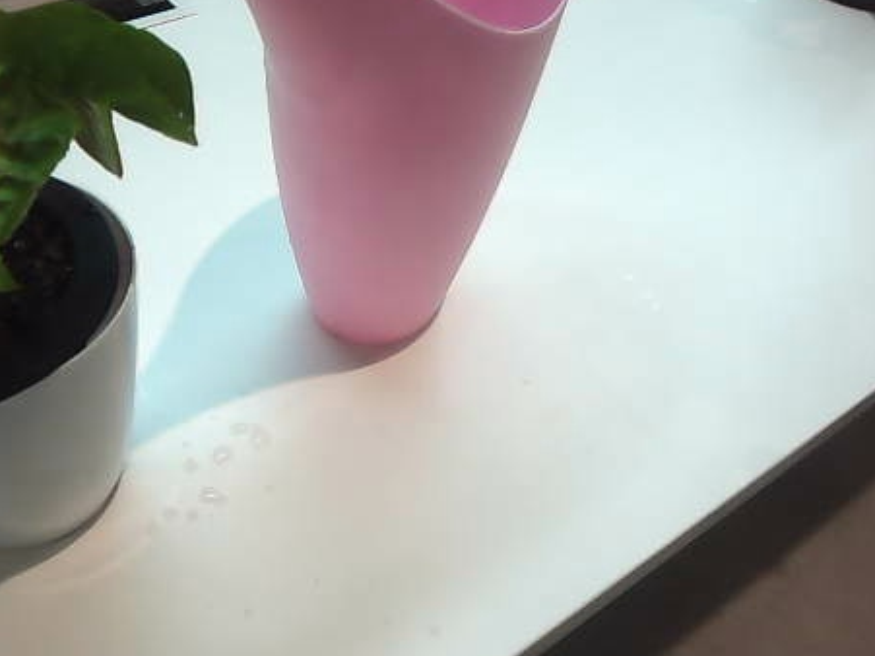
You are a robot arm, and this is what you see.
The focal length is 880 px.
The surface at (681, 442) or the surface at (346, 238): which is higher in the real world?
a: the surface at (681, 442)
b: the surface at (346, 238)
b
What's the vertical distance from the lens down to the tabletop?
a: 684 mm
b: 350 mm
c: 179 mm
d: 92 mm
b
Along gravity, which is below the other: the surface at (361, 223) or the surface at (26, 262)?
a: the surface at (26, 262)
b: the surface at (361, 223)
b
